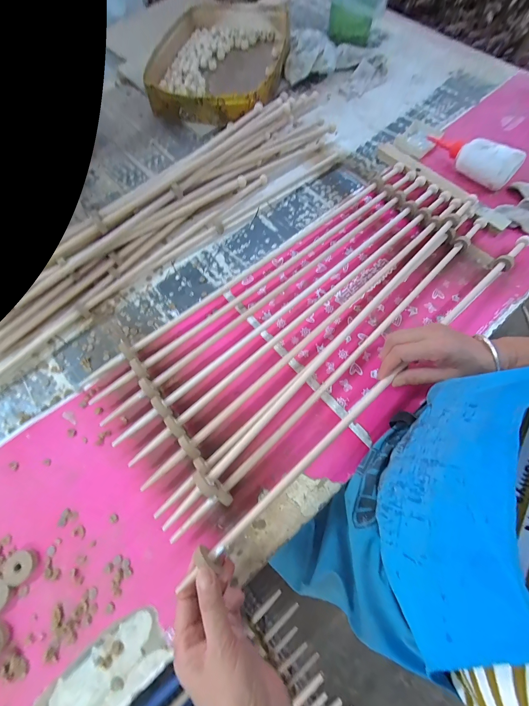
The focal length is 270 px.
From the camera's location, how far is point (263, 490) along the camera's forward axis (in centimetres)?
35.8

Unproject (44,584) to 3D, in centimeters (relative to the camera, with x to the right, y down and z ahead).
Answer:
(-26.6, 28.1, 32.0)

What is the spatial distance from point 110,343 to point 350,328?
0.39 meters

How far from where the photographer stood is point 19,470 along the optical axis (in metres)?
0.37

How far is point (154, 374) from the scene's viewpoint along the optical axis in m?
0.42

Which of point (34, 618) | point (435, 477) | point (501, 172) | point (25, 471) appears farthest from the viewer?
point (501, 172)

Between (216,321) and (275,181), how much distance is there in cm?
33.6

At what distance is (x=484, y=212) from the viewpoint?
0.49 meters

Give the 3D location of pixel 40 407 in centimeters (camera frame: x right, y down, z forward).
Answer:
(-34.1, 8.3, 40.5)

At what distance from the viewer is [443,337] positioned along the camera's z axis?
0.34 m

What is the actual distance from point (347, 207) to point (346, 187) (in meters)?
0.06

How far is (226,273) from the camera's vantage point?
0.49 m

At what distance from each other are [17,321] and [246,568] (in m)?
0.52

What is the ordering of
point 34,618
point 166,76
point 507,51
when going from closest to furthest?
point 34,618 → point 166,76 → point 507,51

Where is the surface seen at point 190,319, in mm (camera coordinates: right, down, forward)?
(-127, -57, 458)

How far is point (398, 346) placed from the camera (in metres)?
0.35

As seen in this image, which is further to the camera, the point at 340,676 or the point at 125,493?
the point at 340,676

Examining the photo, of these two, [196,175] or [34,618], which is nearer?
[34,618]

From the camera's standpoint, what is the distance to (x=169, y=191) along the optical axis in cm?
48.0

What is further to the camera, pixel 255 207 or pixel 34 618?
pixel 255 207

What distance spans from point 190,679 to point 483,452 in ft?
0.99

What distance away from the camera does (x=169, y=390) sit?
0.41 m

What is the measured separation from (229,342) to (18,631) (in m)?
0.43
